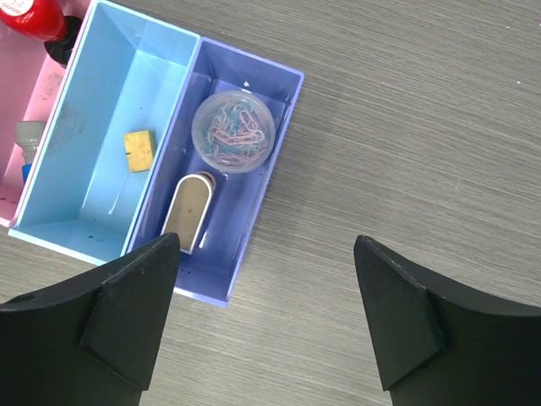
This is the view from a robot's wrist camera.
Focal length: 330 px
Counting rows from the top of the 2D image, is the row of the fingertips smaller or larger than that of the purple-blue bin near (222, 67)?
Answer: Larger.
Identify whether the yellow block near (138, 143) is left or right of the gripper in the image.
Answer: Left.
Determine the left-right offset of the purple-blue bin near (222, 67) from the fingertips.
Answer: 36 millimetres left.
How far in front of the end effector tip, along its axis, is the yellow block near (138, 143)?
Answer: Roughly 130 millimetres.
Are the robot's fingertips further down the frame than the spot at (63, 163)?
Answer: Yes.
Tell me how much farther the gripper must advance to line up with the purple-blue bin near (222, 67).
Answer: Roughly 163 millimetres.
